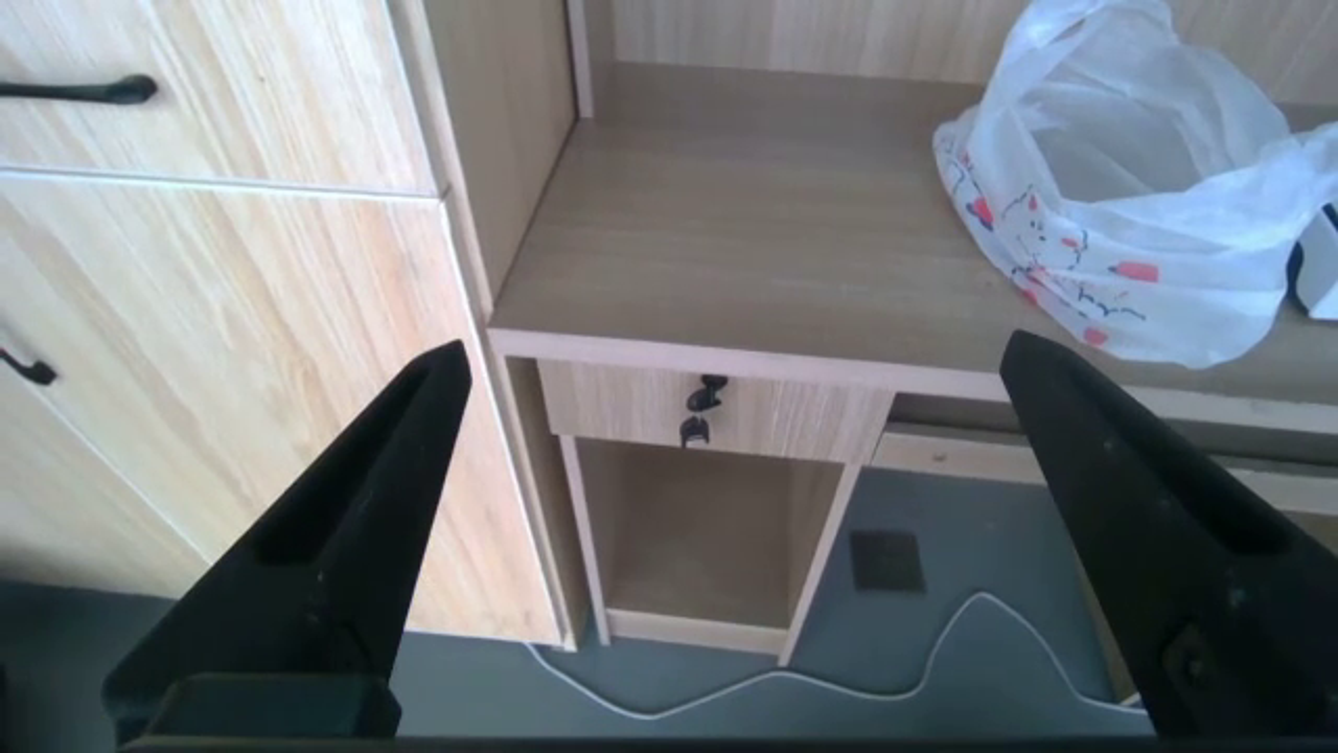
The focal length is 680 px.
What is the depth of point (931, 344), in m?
0.513
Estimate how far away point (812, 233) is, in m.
0.596
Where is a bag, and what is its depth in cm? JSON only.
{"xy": [1136, 174], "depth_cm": 61.2}
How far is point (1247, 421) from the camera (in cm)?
49.3
